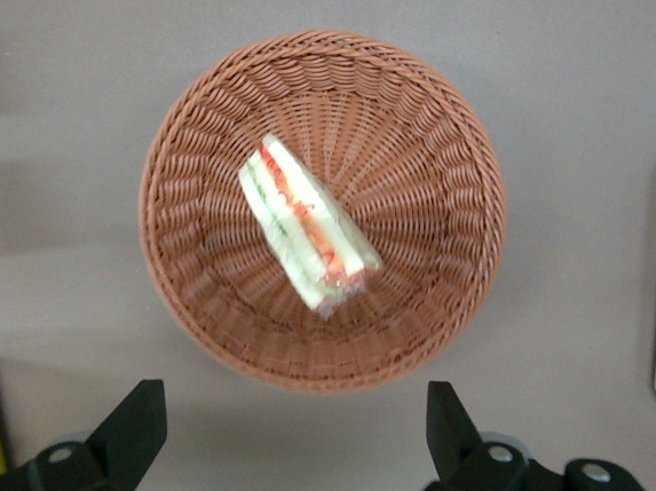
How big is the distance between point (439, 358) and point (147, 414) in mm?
347

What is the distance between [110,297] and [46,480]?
370mm

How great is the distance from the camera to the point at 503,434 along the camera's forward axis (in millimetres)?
450

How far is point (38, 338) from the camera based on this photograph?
0.446 metres

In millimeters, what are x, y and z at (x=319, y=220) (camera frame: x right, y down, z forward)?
(-5, -17, 301)

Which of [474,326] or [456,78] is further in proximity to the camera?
[474,326]

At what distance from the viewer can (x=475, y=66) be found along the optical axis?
37.3 cm

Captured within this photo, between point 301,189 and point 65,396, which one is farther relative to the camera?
point 65,396

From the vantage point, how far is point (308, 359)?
40.2cm

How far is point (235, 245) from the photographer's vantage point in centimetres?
40.4

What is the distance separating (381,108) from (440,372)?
259mm

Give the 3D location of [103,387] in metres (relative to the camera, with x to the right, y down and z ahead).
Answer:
(-0.231, 0.146, 0.456)

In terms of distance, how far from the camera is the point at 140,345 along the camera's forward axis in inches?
17.46

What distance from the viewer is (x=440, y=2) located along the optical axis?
363 mm

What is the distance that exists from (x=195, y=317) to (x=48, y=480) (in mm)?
292

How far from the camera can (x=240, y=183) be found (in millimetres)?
362

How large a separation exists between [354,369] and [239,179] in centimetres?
19.4

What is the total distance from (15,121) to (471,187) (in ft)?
1.320

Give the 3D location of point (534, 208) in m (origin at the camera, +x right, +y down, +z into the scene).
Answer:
(0.186, -0.033, 0.398)

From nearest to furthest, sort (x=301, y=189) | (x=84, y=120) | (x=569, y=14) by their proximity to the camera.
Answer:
(x=301, y=189), (x=569, y=14), (x=84, y=120)

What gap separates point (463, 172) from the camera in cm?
35.6

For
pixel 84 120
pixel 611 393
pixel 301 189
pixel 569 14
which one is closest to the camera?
pixel 301 189
